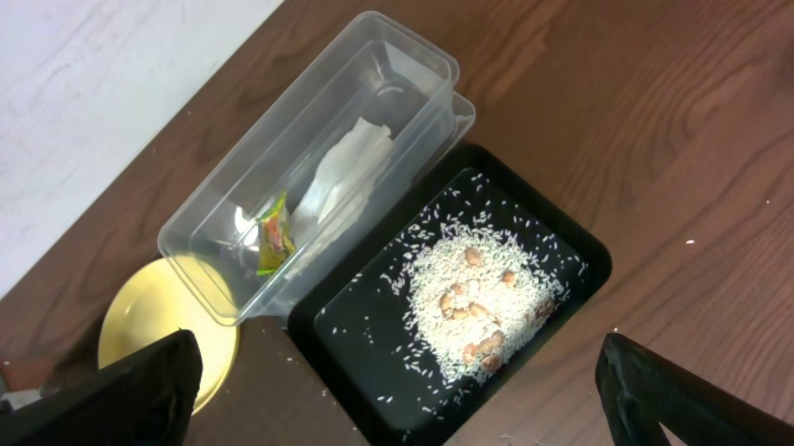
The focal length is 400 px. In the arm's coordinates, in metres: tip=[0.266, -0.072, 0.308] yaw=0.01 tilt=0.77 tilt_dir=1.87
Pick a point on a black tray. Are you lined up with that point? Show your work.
Black tray: at (351, 304)
Spot straight below the gripper: (482, 350)
Gap right in the image: about -0.134 m
Gap up in the image: about 0.046 m
Image right, in the arm's axes = (cos(yaw), sin(yaw)) = (cos(0.01), sin(0.01)) = (1.000, 0.010)
Image up, in the arm's axes = (-sin(yaw), cos(yaw)) = (-0.010, 1.000)
Move = gap right * image right + gap up * image up = -0.134 * (1.000, 0.010) + 0.046 * (-0.010, 1.000) = (-0.134, 0.045) m
Goal = tip + move = (0.266, -0.072) + (-0.134, 0.045) = (0.132, -0.027) m
Length of the move = sqrt((-0.134)^2 + 0.045^2) = 0.141 m
Lined up (within 0.02 m)? 0.141 >= 0.02, so no
